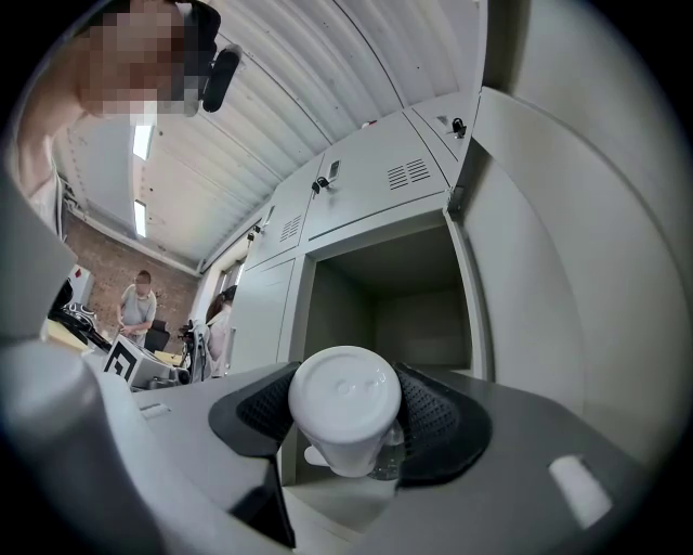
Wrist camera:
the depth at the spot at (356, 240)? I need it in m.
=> Around 0.255 metres.
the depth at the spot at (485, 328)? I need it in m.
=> Around 0.115 metres.
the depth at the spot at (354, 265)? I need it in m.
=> Around 0.383 metres.
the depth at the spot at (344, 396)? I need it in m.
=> Around 0.071 metres.
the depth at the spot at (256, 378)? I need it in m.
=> Around 0.062 metres.
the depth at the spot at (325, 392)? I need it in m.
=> Around 0.072 metres.
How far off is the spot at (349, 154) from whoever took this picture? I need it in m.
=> Approximately 0.375 metres.
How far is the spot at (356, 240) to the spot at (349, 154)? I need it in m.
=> Looks like 0.298 metres.
